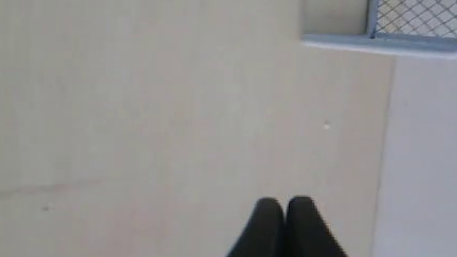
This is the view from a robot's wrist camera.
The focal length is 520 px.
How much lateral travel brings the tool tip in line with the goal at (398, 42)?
Right 68 millimetres
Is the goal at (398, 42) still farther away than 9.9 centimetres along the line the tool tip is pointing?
Yes
